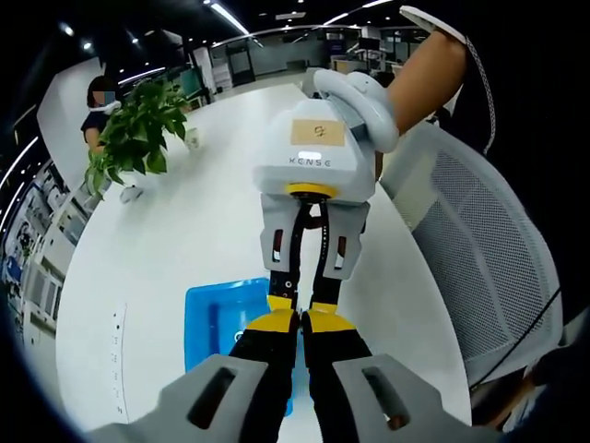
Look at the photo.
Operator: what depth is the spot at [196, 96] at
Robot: 1247 mm
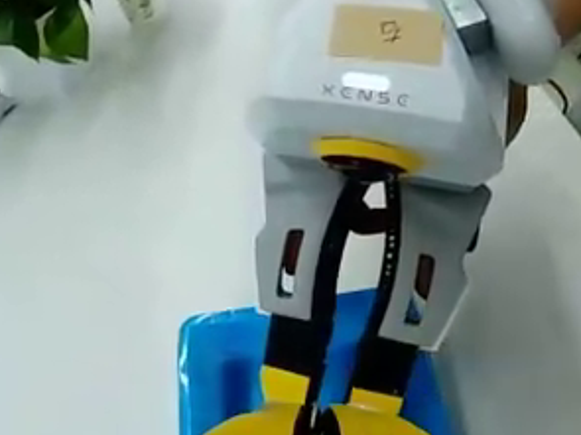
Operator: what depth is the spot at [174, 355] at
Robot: 251 mm
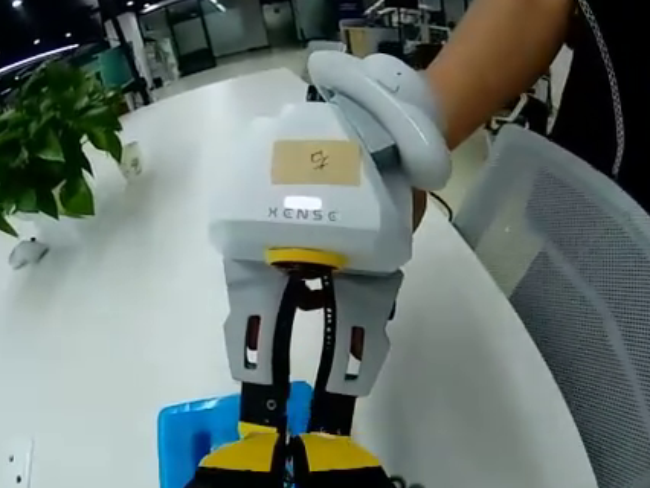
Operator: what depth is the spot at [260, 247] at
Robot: 97 mm
